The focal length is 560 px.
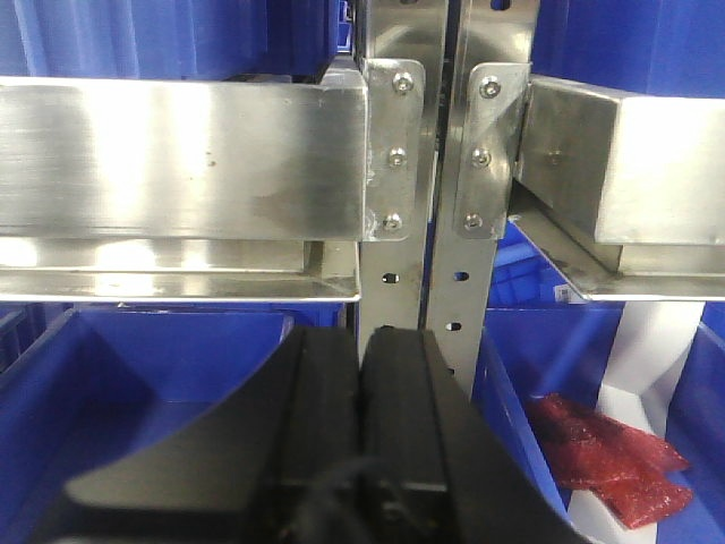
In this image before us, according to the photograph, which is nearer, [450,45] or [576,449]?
[450,45]

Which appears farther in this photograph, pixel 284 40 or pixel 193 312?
pixel 193 312

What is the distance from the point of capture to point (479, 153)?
378 mm

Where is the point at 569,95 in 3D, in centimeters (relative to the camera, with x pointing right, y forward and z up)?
(11.6, 29.6, 8.0)

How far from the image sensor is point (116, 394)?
93.5cm

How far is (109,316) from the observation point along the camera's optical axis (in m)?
0.879

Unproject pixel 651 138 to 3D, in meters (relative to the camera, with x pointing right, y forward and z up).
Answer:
(0.131, 0.245, 0.048)

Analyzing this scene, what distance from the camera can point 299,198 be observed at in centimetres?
24.5

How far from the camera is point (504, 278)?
1015 millimetres

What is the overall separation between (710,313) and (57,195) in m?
1.037

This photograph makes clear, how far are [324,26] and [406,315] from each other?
0.443 metres

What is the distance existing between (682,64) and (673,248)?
0.516 feet

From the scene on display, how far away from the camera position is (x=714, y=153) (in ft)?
0.814

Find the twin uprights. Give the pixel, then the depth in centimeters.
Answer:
(452,312), 43.8 centimeters

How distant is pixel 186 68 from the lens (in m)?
0.291

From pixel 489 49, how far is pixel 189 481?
0.340 meters

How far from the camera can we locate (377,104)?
1.160ft
